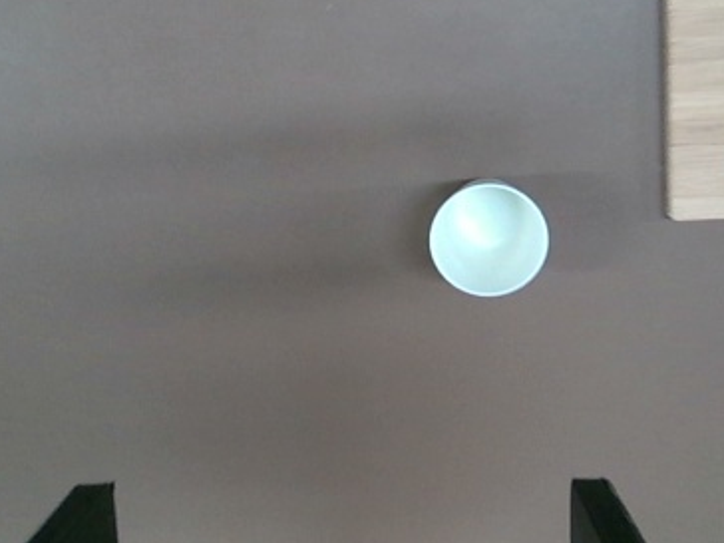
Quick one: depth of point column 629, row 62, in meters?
0.532
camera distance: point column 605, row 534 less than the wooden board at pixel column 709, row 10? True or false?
True
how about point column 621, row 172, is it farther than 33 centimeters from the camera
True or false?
True
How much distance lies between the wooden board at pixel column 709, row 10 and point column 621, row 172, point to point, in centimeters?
12.6
